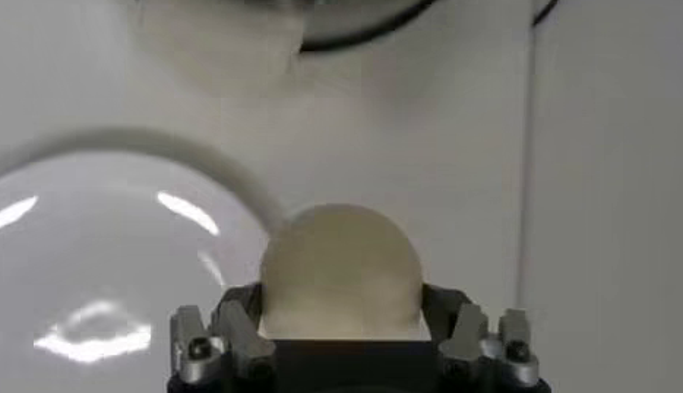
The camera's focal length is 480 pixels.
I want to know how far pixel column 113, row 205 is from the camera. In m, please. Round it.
0.40 meters.
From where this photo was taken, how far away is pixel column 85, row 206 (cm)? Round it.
39 centimeters.
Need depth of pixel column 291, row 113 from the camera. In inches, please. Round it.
18 inches.
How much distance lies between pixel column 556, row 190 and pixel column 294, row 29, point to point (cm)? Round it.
35 centimeters.
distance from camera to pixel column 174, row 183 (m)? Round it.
0.40 meters.
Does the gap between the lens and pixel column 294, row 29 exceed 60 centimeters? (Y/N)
N.
